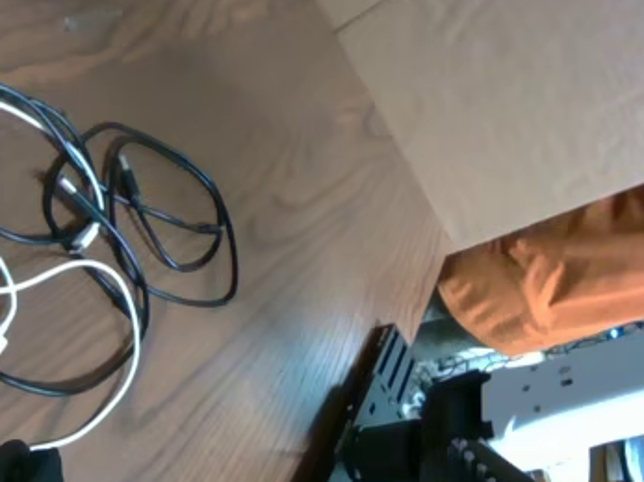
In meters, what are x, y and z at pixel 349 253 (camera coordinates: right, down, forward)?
(0.031, 0.015, 0.739)

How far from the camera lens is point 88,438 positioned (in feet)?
1.18

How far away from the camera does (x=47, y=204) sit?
39.4cm

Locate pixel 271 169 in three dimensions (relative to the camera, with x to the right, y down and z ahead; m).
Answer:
(-0.056, -0.077, 0.658)

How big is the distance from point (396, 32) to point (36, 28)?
600 mm

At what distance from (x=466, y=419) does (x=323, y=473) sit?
0.446 ft

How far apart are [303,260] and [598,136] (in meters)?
0.51

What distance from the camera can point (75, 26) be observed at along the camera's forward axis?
0.48 m

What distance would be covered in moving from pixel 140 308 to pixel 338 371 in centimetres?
26.0

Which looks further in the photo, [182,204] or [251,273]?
[251,273]

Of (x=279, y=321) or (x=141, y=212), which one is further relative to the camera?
(x=279, y=321)

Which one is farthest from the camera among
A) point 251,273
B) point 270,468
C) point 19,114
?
point 251,273

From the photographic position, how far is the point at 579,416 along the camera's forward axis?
424 mm

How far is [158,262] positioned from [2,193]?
13.2cm

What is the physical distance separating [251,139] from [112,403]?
344 millimetres

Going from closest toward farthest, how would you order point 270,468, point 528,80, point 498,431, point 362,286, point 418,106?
point 498,431 < point 270,468 < point 362,286 < point 528,80 < point 418,106

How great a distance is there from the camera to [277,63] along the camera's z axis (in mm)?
756

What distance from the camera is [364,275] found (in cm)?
74.9

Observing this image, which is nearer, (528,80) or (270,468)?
(270,468)

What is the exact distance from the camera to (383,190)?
88.7 centimetres

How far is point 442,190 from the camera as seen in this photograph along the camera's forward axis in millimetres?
1016

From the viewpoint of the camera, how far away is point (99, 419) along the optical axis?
0.37 meters

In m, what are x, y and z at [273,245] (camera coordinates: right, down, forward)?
(-0.050, 0.005, 0.610)
